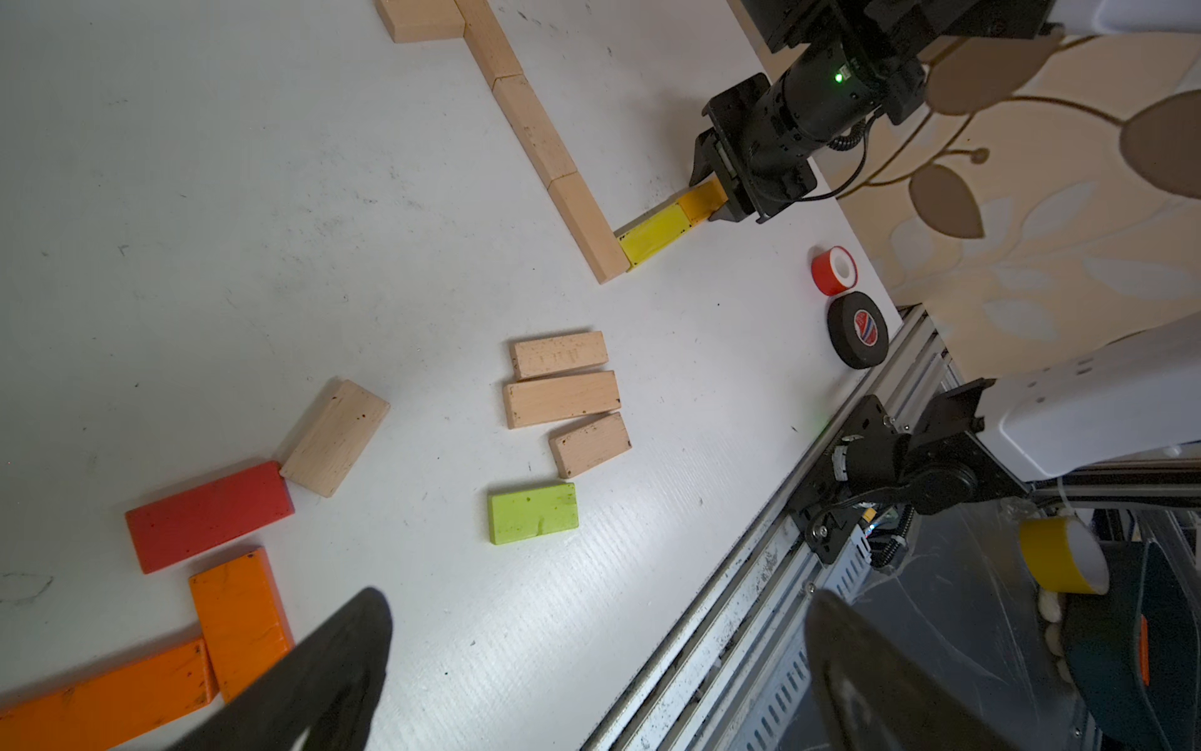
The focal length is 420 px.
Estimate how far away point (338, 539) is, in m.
0.242
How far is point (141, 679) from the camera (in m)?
0.189
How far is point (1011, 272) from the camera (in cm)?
52.2
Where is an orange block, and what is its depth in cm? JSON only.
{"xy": [244, 624], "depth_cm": 20.8}
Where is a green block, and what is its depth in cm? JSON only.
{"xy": [527, 514], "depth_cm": 28.0}
